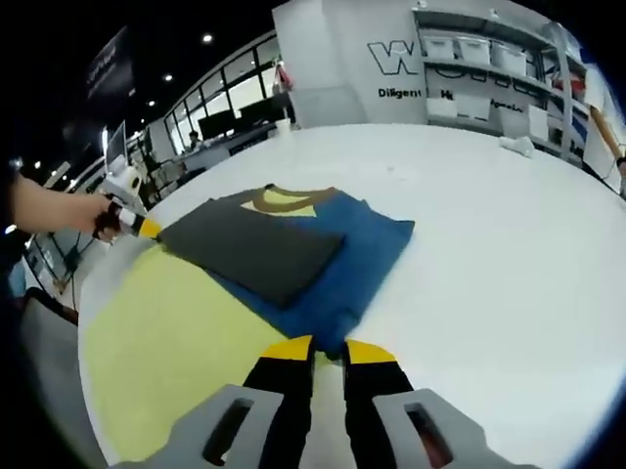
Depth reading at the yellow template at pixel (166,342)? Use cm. ~13.3 centimeters
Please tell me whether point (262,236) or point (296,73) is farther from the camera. Point (296,73)
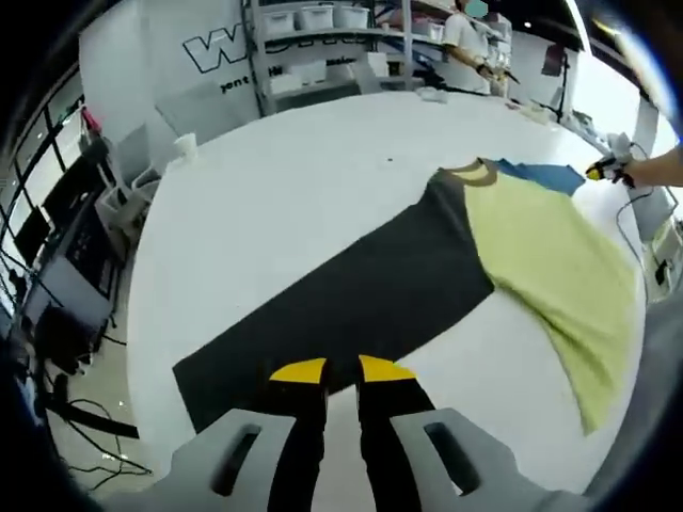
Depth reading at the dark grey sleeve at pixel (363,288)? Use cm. ~21.1 centimeters
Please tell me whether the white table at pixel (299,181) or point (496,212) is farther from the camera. The white table at pixel (299,181)
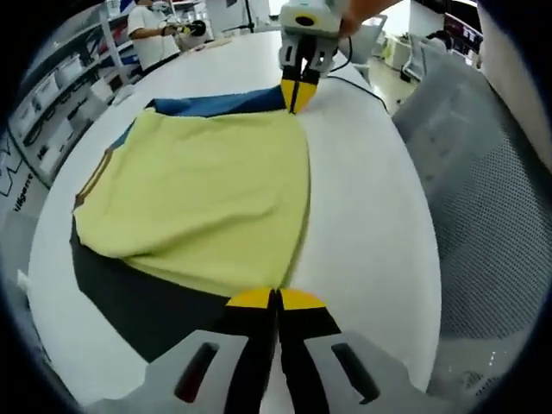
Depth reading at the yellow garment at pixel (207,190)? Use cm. ~17.4 centimeters
